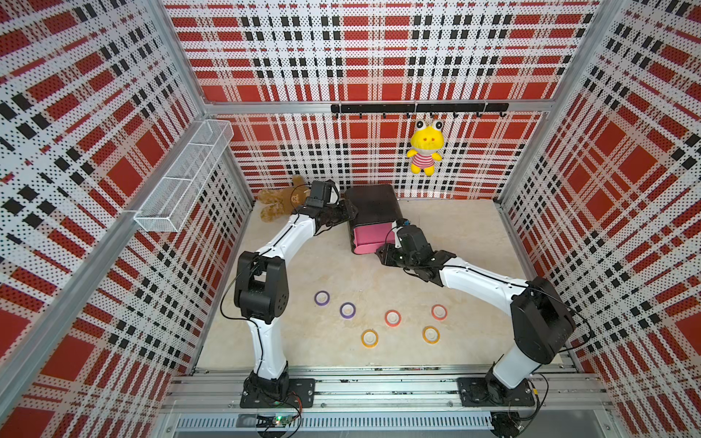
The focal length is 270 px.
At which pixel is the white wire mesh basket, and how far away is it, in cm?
(211, 137), 91.4 cm
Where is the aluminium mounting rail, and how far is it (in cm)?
(435, 391), 76.2 cm
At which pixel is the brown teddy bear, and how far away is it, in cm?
(278, 203), 114.5 cm
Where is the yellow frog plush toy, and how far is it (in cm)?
(427, 139), 93.4 cm
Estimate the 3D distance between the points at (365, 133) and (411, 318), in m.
0.69
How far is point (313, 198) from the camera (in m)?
0.76
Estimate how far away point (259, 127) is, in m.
0.99
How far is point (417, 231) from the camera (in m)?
0.68
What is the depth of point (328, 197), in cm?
78.2
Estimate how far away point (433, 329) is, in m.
0.86
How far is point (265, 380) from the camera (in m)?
0.64
